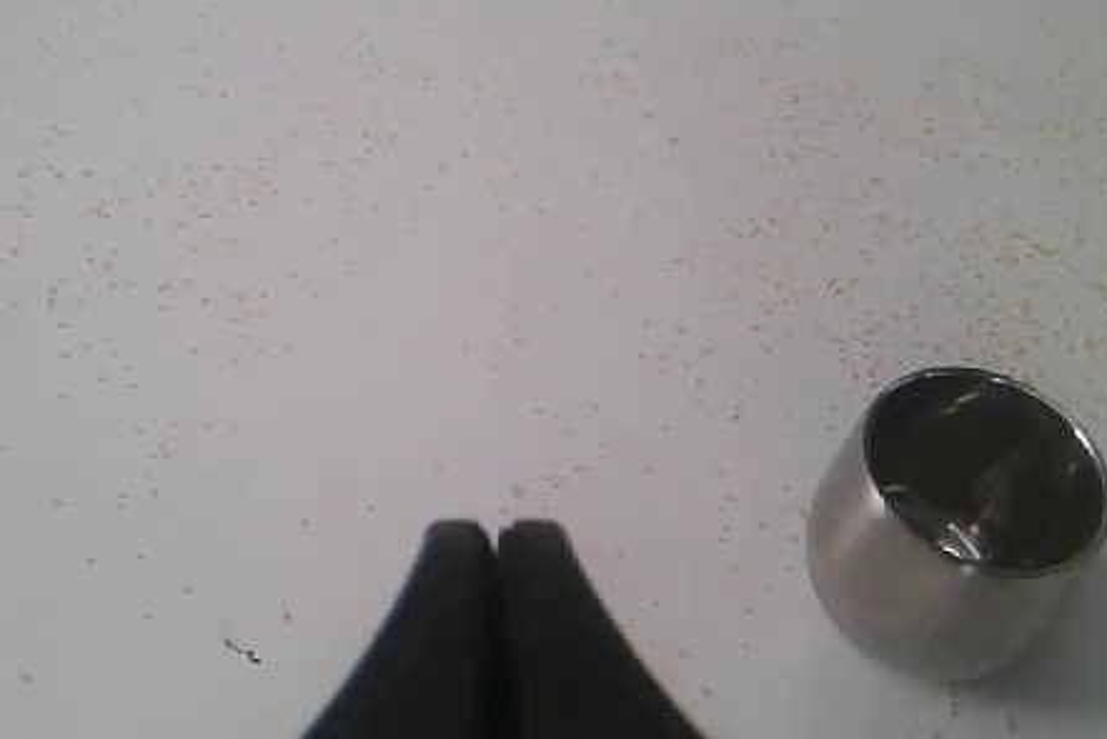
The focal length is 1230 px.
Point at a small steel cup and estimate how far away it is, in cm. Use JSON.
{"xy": [960, 514], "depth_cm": 39.1}
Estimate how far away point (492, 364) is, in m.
0.448
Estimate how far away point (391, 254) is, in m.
0.482
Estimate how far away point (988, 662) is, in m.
0.350
